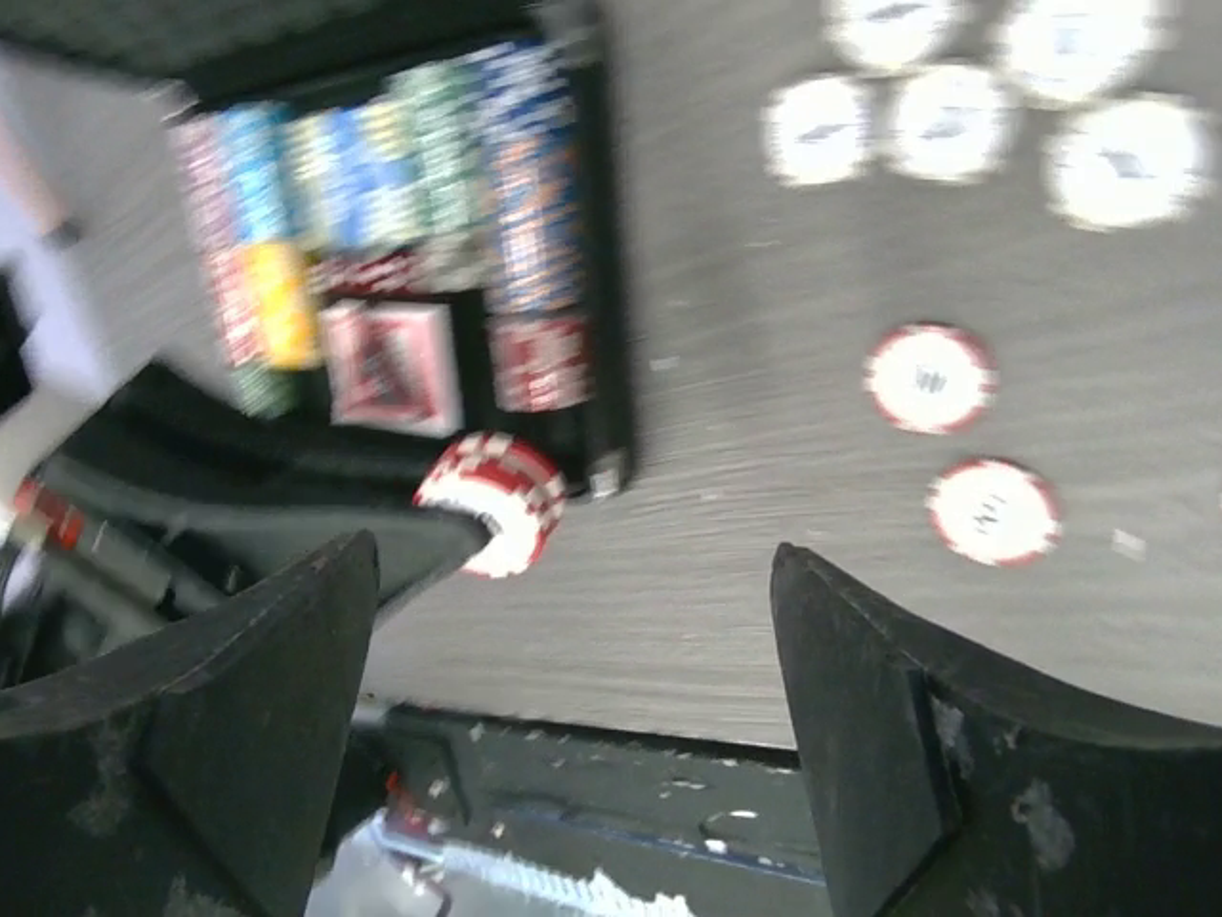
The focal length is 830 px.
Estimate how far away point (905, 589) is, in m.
0.328
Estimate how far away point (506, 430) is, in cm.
42.5
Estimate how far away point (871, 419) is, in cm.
31.5
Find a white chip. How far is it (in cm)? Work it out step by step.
Location: (932, 373)
Edges: (888, 335), (972, 419)
Size in pixels = sqrt((972 - 888)^2 + (419 - 335)^2) = 119 px
Physical size ≈ 4.2 cm
Depth = focal length * physical size / size in pixels = 830 * 4.2 / 119 = 29.3 cm
